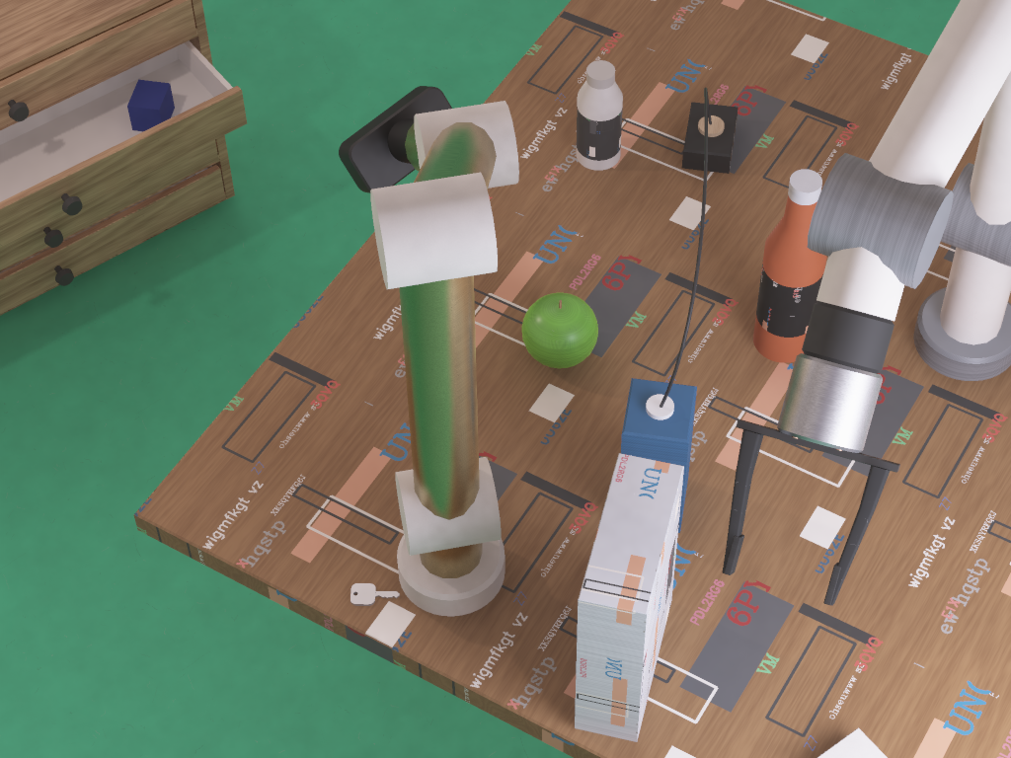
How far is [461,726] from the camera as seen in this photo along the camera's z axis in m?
2.619

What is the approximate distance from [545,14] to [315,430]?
1.597 m

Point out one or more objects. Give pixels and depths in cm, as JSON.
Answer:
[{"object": "box", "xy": [627, 596], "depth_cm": 164.3}, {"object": "bottle", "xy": [789, 274], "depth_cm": 195.7}]

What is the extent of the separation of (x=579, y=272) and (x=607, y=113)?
17.3 cm

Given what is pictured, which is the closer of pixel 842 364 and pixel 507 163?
pixel 842 364

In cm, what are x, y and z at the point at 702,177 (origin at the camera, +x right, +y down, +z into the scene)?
(21.2, -21.8, 222.0)

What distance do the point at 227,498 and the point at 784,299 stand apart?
1.862 feet

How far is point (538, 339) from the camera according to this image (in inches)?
79.35

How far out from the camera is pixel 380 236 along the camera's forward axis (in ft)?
4.894

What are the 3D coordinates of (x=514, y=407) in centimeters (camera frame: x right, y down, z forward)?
(0.9, 2.8, 203.0)

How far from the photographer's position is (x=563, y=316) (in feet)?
6.600

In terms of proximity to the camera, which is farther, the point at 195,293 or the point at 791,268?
the point at 195,293

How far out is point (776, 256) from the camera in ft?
6.408

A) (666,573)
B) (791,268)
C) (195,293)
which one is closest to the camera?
(666,573)

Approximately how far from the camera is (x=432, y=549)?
1.810m

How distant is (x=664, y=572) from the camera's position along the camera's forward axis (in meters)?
1.740

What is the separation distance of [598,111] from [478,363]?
309 millimetres

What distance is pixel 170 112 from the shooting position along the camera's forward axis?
9.568 ft
